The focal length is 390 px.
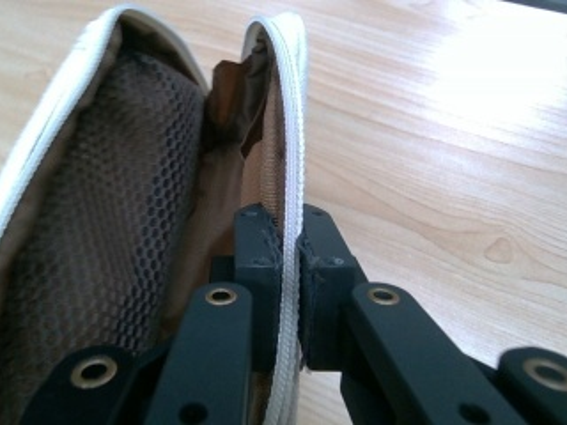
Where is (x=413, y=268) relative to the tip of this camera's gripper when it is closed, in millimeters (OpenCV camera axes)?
(65, 21, 82)

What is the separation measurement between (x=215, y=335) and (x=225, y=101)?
0.142 m

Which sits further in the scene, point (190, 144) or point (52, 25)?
point (52, 25)

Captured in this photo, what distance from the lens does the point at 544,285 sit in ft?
0.626

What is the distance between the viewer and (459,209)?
0.209m

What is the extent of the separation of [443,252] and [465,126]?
0.269ft

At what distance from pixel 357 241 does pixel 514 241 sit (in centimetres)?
7.6

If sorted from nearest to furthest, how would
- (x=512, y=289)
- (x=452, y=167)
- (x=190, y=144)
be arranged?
(x=190, y=144) → (x=512, y=289) → (x=452, y=167)

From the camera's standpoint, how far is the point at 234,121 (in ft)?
0.603

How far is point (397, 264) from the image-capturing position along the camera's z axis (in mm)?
195

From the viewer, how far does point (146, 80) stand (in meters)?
0.141

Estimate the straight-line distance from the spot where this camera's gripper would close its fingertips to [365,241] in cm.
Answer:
9.8

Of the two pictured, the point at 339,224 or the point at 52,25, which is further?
the point at 52,25

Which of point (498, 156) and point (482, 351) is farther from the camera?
point (498, 156)

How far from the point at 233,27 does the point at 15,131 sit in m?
0.165

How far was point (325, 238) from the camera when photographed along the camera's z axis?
0.086 meters

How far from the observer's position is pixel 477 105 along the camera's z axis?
9.45 inches

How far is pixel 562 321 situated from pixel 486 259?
39 mm

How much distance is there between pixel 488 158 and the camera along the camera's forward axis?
223 mm

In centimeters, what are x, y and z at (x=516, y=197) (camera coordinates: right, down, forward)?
(12.1, -0.8, 21.2)

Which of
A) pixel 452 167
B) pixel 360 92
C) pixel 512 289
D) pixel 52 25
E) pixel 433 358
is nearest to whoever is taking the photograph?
pixel 433 358

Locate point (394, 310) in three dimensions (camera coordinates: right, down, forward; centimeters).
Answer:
(1.9, 1.7, 6.9)

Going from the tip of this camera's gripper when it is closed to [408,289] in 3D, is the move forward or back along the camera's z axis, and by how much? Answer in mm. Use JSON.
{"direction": "forward", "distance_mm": 76}

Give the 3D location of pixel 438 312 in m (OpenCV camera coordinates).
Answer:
(0.071, 0.046, 0.185)

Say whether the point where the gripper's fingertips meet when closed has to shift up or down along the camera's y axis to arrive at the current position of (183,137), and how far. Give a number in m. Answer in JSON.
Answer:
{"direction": "up", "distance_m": 0.038}

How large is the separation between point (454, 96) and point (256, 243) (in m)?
0.208

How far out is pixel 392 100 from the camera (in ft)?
0.796
